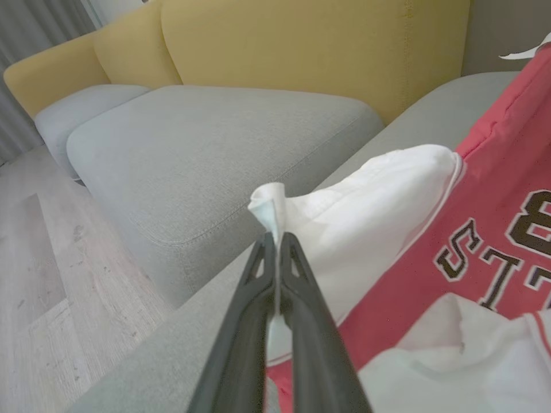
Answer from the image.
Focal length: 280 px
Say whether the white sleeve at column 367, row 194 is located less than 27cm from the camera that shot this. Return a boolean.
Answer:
True
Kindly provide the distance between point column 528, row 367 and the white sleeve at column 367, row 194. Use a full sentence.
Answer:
The direct distance between point column 528, row 367 and the white sleeve at column 367, row 194 works out to 14.2cm.
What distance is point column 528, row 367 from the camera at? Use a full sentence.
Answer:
The depth of point column 528, row 367 is 14.7cm.
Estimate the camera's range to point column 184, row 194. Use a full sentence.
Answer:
The range from the camera to point column 184, row 194 is 46.9cm.
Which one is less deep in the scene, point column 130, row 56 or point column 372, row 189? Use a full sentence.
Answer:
Of point column 130, row 56 and point column 372, row 189, the one in front from the camera's view is point column 372, row 189.
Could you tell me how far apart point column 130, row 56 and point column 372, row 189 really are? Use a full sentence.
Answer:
A straight line from point column 130, row 56 to point column 372, row 189 would be 185.7cm long.
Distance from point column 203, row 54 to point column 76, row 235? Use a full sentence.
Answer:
The real-world distance between point column 76, row 235 and point column 203, row 54 is approximately 89.7cm.
